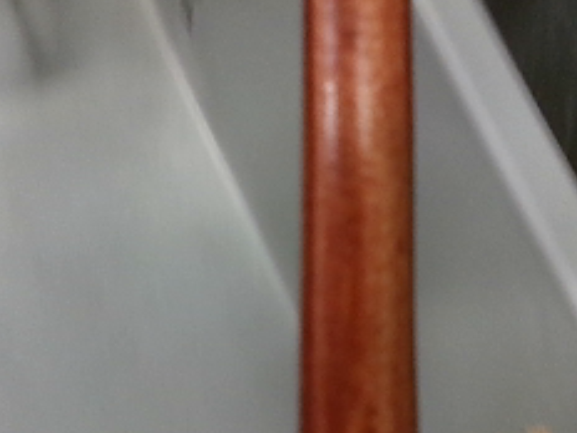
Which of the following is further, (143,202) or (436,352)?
(143,202)

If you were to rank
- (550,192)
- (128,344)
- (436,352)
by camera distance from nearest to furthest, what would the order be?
1. (550,192)
2. (436,352)
3. (128,344)

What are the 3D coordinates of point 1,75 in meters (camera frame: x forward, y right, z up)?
(0.254, -0.095, 0.047)

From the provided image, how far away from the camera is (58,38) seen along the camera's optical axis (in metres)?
0.27

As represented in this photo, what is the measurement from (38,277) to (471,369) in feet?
0.44

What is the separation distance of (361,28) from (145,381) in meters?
0.17

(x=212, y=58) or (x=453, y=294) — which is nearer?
(x=453, y=294)

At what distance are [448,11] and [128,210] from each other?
0.426ft

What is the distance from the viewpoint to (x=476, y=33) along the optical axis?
17.0 cm

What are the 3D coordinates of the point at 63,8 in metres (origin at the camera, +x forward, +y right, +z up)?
(0.270, -0.079, 0.073)

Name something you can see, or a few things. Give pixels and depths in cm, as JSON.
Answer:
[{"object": "reddish-brown wooden handle", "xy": [356, 222], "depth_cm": 8.7}]

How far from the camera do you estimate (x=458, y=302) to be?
0.19 meters

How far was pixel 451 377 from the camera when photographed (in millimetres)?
200

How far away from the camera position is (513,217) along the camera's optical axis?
163 millimetres

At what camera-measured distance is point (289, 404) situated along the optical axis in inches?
9.82

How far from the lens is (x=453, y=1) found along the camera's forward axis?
171mm

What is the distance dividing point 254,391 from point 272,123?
8.7 centimetres

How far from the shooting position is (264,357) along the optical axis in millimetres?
252
